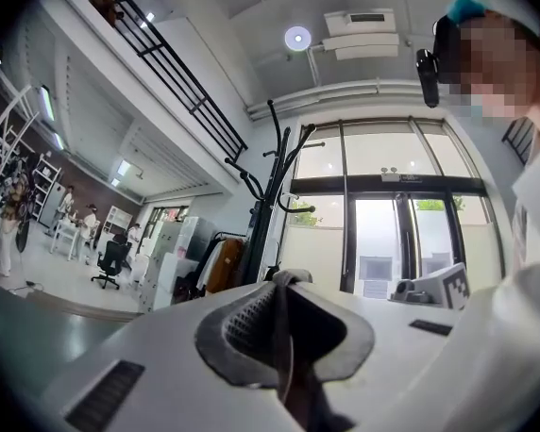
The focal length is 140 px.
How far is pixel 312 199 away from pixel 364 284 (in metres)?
1.46

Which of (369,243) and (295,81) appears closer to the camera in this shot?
(369,243)

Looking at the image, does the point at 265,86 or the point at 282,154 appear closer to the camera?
the point at 282,154

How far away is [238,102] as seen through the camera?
290.2cm

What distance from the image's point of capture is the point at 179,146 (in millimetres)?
1664

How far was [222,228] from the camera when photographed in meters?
2.40

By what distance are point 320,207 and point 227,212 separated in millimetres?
1582

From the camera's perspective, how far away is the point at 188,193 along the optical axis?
130.64 inches

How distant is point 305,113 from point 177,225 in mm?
3586

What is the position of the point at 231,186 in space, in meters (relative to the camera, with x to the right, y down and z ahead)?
(-0.720, -0.554, 2.606)

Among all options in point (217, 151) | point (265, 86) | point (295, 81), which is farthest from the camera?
point (265, 86)

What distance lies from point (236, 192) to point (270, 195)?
7.611 ft

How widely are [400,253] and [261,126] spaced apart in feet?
12.89

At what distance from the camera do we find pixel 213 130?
2348 millimetres

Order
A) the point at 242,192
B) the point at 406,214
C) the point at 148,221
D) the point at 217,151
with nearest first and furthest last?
the point at 406,214 < the point at 217,151 < the point at 242,192 < the point at 148,221

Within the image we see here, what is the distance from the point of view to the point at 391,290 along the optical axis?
1.26 metres

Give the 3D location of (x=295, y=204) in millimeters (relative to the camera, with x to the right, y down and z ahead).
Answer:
(436, -198, 2364)

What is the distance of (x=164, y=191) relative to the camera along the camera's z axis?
396.6 cm

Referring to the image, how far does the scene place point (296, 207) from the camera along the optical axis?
7.655 feet

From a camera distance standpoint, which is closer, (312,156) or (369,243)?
(369,243)

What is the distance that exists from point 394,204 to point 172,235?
361.2cm

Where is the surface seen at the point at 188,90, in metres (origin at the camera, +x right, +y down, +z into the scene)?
(-1.411, -2.089, 1.729)

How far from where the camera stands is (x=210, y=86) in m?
2.13
